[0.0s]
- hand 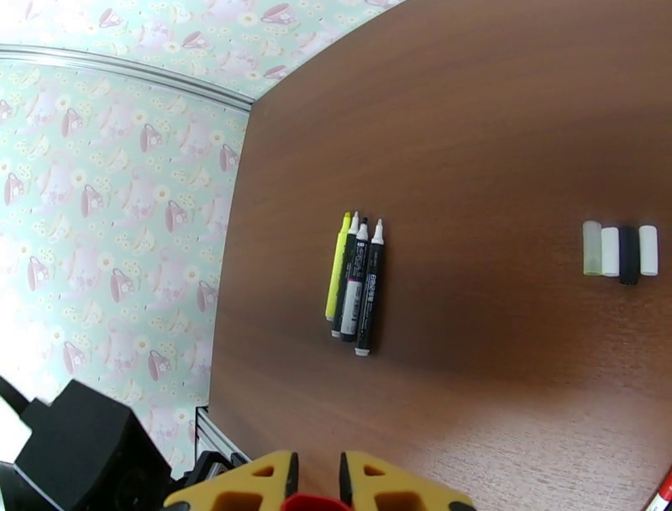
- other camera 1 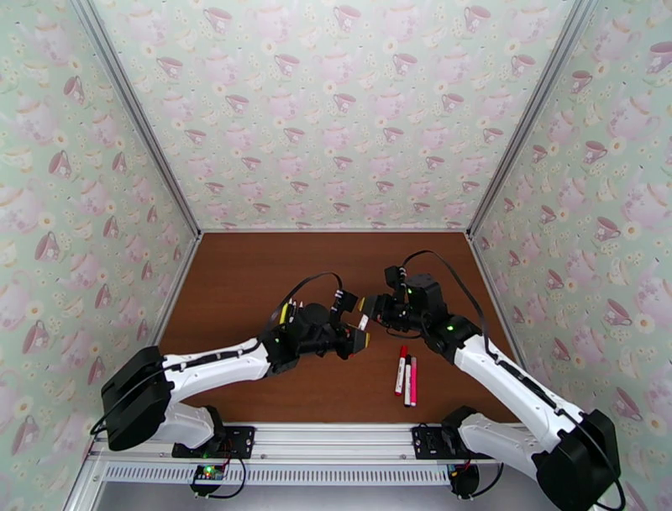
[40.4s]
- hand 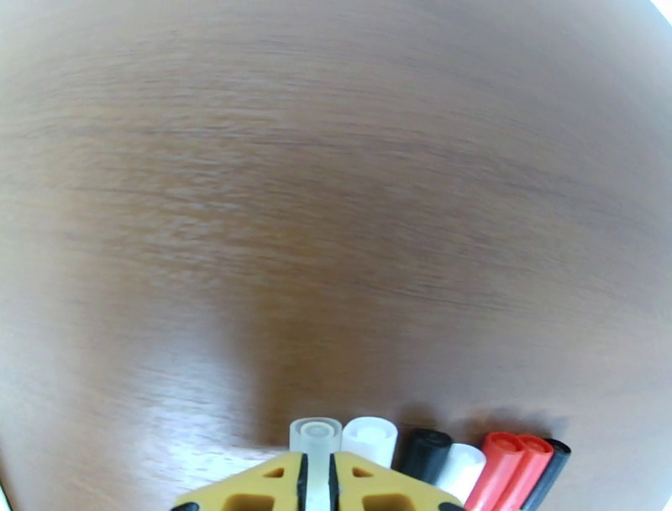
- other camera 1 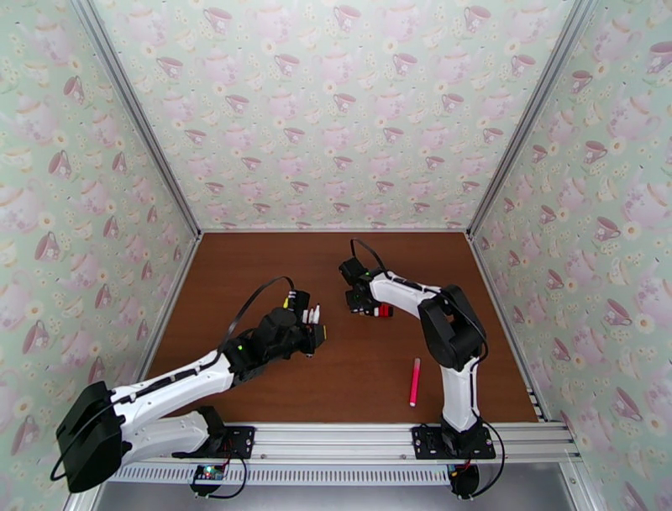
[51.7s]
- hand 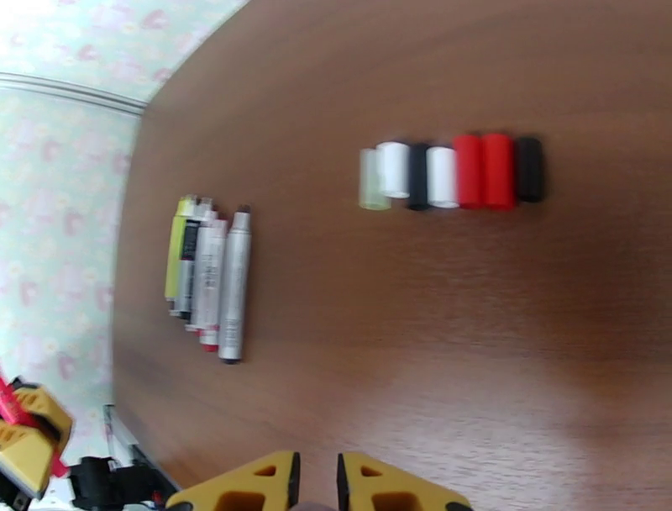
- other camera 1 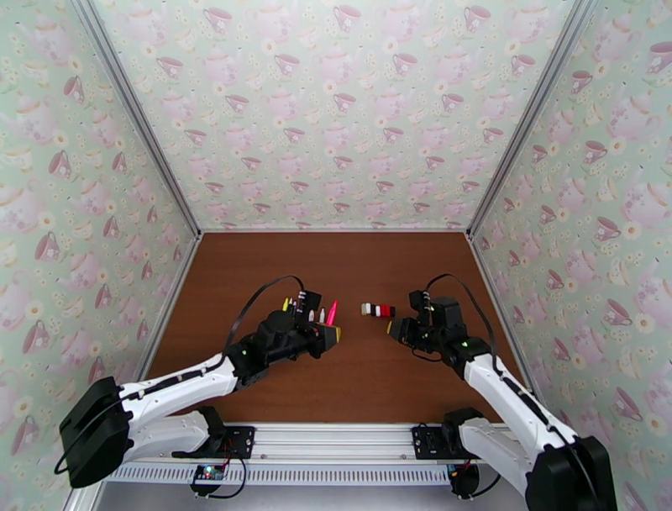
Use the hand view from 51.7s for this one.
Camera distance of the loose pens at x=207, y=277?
I'd estimate 32.5 cm.
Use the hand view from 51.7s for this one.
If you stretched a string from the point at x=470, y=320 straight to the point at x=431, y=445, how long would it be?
Roughly 7.5 cm in a straight line.
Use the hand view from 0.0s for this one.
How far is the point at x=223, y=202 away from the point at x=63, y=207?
Just about 37.1 cm.
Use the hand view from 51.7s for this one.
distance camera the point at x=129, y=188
Approximately 63.2 cm.
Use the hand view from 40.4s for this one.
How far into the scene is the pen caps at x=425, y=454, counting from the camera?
About 9.8 cm.
